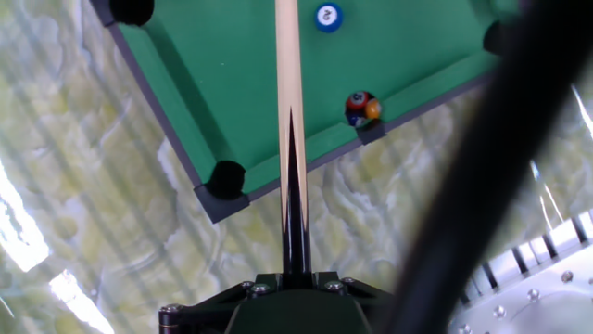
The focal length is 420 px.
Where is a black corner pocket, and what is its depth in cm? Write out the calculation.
Pixel: (227, 179)
Endpoints: (222, 199), (228, 160)
Size in the image = sqrt((228 - 222)^2 + (199 - 160)^2) = 39 px
Real size: about 3.9 cm
Depth = focal length * real size / size in the image = 420 * 3.9 / 39 = 42.0 cm
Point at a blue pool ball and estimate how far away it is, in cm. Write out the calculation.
Pixel: (324, 24)
Endpoints: (315, 18), (342, 18)
Size in the image = 342 - 315 = 27 px
Real size: about 2.3 cm
Depth = focal length * real size / size in the image = 420 * 2.3 / 27 = 35.8 cm
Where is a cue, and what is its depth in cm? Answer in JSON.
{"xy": [291, 126], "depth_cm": 17.2}
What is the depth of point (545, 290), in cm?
49.5
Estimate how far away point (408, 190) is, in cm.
47.3
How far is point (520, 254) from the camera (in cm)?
49.7
